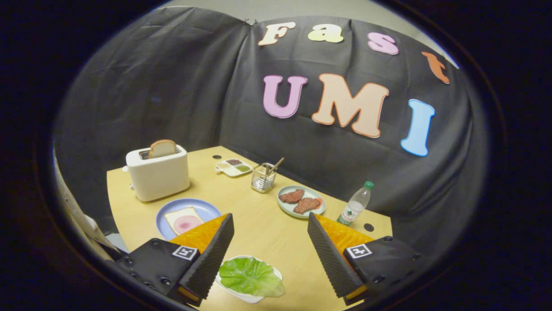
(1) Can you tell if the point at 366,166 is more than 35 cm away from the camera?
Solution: Yes
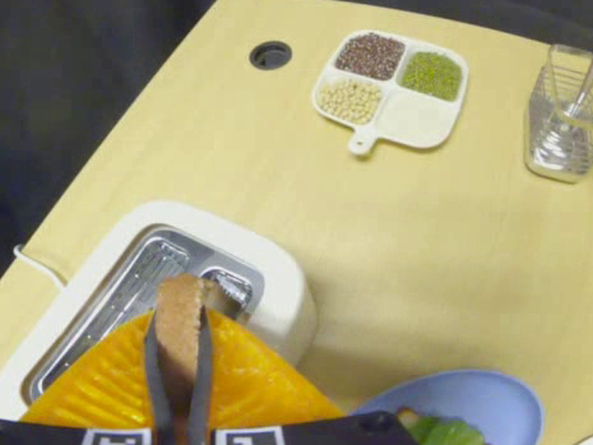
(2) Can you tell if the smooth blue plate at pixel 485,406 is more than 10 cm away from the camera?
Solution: Yes
